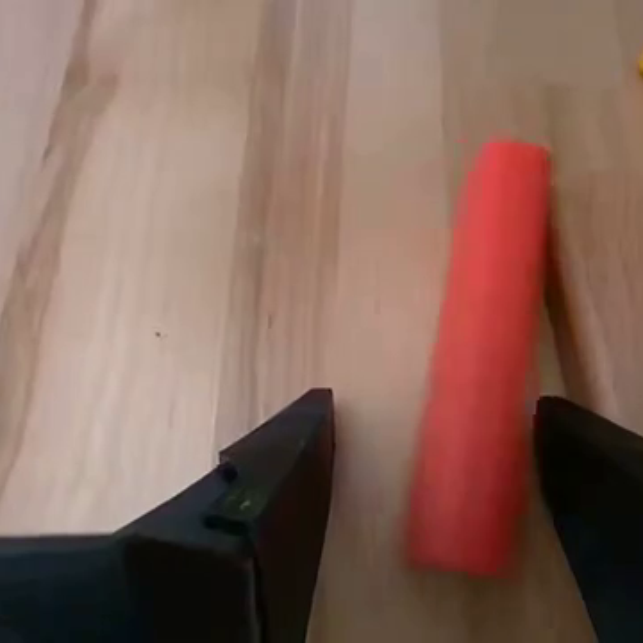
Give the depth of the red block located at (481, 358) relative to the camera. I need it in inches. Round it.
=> From the lens, the red block located at (481, 358) is about 4 inches away.
